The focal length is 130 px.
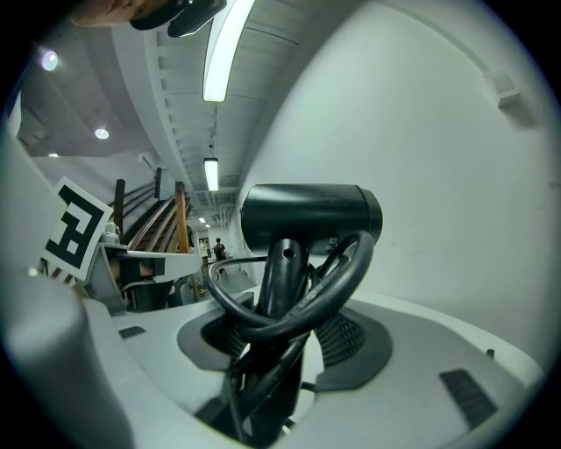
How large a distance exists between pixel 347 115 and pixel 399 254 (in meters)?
0.66

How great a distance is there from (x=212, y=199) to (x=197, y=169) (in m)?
1.27

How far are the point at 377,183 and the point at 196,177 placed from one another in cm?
338.5

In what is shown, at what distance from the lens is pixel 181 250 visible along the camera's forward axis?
211.3 centimetres

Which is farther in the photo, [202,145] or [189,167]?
[189,167]

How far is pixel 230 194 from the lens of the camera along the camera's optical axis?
3752 millimetres

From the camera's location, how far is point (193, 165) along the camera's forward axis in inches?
85.67

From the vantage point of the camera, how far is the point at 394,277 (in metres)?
0.41

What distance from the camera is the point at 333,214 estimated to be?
101 millimetres

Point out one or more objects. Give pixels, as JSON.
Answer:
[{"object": "cord", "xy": [301, 298]}]

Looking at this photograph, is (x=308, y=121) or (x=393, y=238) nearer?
(x=393, y=238)

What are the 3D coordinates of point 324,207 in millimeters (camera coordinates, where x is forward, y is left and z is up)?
(102, -34, 16)

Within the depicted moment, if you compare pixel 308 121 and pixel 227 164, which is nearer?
pixel 308 121

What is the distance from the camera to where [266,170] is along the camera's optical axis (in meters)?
1.45

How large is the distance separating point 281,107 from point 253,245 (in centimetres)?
142.7

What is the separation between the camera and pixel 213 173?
6.764 feet

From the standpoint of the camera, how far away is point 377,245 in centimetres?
47.2

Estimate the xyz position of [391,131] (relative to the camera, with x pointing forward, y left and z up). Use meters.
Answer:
(0.344, -0.404, 0.353)
